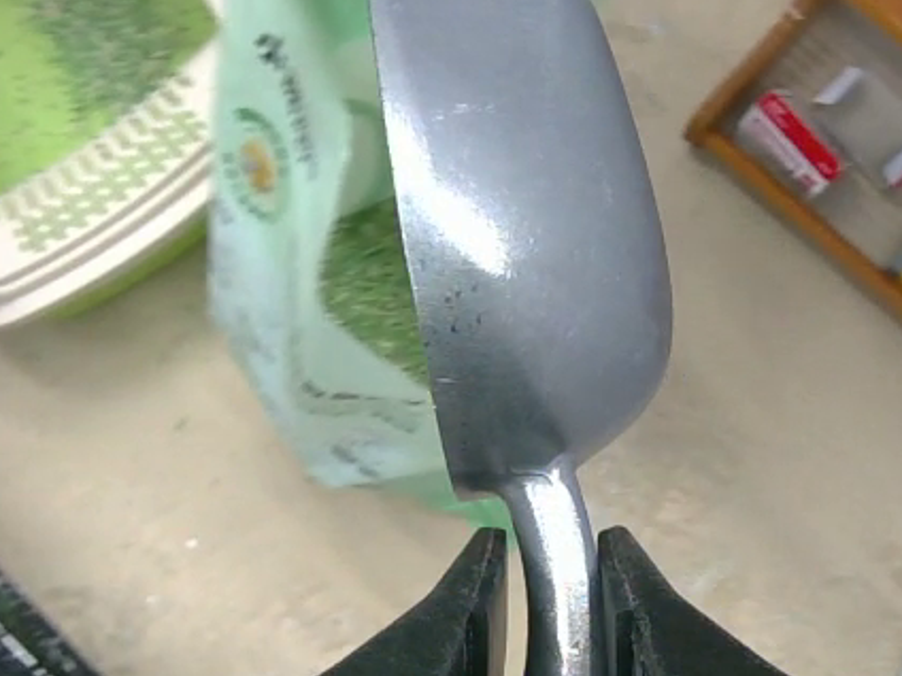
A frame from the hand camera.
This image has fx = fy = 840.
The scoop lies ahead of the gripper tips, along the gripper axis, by 1.4cm.
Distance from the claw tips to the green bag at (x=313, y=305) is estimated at 18.7cm.
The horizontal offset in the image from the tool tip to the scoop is 0.3cm left.
